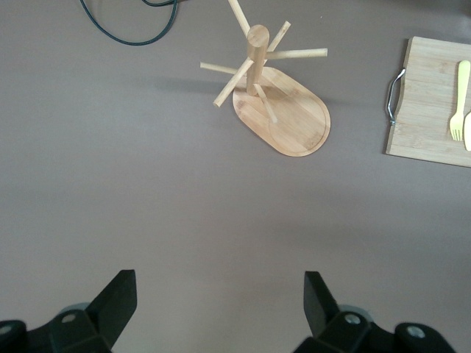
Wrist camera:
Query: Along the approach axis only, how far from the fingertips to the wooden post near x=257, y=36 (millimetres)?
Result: About 166 mm, forward only.
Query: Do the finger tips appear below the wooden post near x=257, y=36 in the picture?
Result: Yes.
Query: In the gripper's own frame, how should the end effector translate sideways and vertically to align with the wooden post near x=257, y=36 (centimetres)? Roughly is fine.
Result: Go 3 cm right and 21 cm up.
